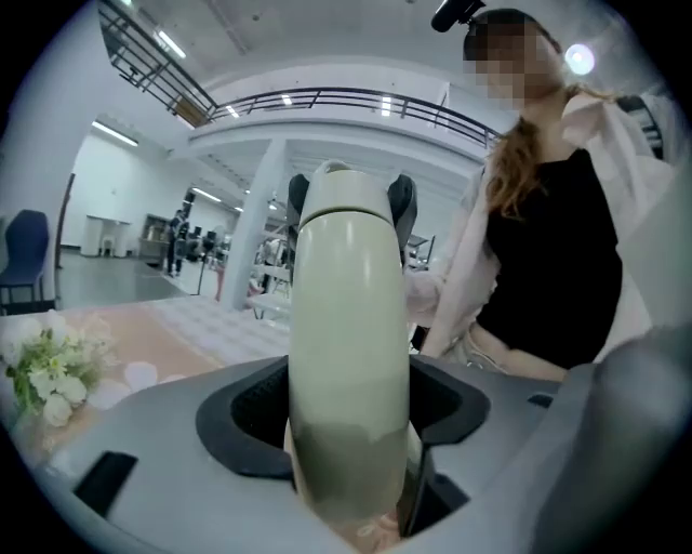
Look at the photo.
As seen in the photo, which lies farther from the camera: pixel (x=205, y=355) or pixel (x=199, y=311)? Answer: Pixel (x=199, y=311) is farther.
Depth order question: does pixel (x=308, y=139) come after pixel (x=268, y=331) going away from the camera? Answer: yes
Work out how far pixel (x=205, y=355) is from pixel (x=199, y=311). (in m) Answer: ~0.24 meters
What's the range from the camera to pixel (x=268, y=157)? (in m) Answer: Around 1.62 meters.
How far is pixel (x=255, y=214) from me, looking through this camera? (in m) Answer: It's about 1.65 meters away.
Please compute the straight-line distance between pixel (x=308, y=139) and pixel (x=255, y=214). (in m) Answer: approx 1.08 meters
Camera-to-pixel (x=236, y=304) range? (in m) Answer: It's about 1.73 meters away.
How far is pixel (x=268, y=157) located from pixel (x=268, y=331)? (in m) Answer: Approximately 2.11 meters.
